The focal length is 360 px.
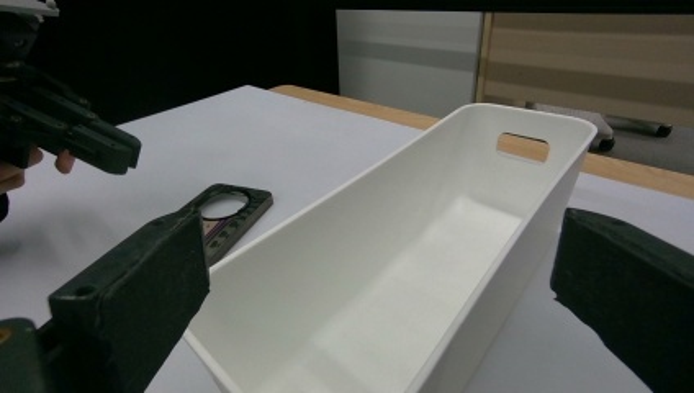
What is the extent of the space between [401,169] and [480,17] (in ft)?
4.421

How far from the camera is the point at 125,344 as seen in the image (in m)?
0.060

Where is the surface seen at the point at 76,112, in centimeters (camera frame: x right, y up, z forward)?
(-21.1, 6.7, 27.6)

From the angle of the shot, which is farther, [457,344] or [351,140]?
[351,140]

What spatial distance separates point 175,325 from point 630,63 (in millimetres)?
1474

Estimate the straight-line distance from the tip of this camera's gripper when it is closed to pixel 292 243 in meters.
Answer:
0.082

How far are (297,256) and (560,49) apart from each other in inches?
55.05

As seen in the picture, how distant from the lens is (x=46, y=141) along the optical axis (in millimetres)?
246

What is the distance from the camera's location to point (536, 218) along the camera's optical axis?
0.178 m

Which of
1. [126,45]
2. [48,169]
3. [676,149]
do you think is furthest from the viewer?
[676,149]

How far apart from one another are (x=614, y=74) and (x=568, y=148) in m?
1.203

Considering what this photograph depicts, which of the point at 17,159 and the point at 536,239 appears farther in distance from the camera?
the point at 17,159

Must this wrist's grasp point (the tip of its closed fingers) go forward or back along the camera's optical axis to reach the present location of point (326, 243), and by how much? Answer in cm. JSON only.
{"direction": "forward", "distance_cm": 9.3}

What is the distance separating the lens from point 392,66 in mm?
1652

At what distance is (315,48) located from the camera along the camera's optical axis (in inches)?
60.39

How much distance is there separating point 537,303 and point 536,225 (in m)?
0.082

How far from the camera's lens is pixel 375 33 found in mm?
1628

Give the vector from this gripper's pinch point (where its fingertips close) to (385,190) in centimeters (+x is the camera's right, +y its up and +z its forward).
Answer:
(1.7, 1.3, 12.3)

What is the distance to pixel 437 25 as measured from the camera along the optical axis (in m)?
1.435

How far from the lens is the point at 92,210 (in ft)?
1.243

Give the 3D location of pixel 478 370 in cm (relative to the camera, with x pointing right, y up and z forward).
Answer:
(7.5, -9.8, 20.0)

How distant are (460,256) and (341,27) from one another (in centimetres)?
170.1

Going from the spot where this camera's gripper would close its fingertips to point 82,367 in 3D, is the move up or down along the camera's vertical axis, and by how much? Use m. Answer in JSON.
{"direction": "down", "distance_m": 0.019}

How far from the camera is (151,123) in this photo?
1.984 ft

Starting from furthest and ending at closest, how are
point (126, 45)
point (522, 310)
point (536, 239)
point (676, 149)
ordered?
point (676, 149) > point (126, 45) > point (522, 310) > point (536, 239)

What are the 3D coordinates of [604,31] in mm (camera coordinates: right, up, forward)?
(827, 528, 1123)

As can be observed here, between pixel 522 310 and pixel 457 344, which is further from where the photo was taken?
pixel 522 310
